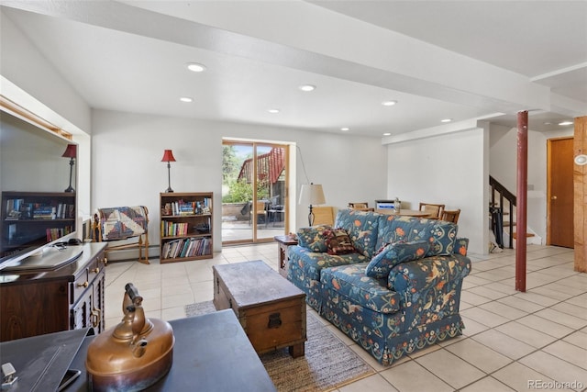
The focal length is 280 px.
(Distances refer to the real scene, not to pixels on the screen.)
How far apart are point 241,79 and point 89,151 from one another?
9.49 ft

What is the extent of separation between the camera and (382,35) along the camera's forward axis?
212 cm

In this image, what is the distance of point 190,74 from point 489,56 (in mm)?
2949

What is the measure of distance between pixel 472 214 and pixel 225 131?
4839 mm

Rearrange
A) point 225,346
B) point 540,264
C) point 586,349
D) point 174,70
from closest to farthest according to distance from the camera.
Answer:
1. point 225,346
2. point 586,349
3. point 174,70
4. point 540,264

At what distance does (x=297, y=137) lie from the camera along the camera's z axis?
600 centimetres

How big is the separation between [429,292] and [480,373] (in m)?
0.57

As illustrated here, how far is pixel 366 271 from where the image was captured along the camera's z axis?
224 cm

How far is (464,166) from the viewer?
5.32m

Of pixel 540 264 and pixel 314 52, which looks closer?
pixel 314 52

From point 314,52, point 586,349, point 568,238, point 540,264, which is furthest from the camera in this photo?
point 568,238

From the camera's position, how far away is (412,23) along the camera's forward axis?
2.04 meters

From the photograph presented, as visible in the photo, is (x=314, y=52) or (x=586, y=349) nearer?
(x=314, y=52)

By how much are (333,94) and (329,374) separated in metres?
3.06

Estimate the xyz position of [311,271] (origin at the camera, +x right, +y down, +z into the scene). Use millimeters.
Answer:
(174, 732, 2738)

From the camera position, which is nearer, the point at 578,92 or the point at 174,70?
the point at 174,70

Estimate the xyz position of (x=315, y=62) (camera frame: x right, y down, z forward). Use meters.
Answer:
(0.16, -0.94, 1.99)

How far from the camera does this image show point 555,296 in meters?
3.19

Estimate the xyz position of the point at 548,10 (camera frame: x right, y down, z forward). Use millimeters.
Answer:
(1735, -1263, 1919)

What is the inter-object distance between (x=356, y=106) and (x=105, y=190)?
4133 millimetres

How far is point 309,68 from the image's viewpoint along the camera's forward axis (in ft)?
6.88

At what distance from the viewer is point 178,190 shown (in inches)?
196

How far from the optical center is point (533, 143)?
6.02 m
